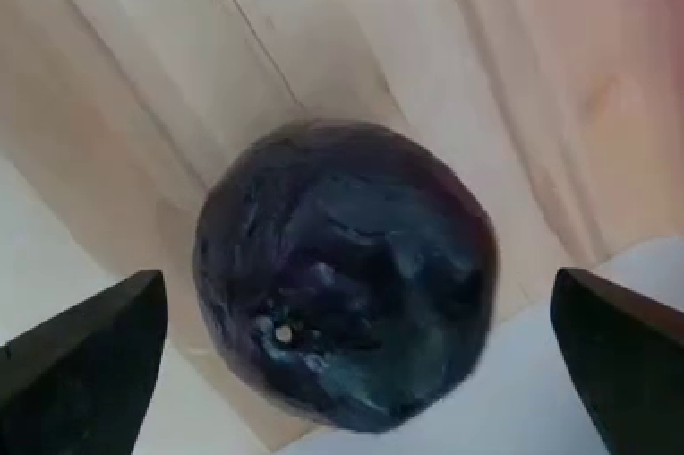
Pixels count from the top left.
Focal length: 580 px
Do you know how wide the dark purple ball is in mm? approx. 63 mm
